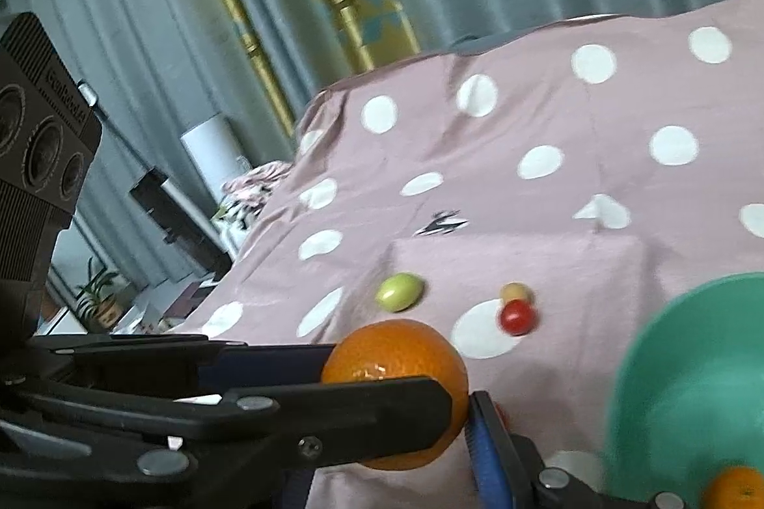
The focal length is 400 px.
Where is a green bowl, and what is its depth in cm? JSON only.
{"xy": [715, 371], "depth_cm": 20.0}
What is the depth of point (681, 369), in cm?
20.3
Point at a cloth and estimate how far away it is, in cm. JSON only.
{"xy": [614, 165], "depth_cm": 45.7}
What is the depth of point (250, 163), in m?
1.323
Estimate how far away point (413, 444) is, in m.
0.090
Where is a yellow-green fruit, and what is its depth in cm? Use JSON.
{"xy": [401, 291], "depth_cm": 39.9}
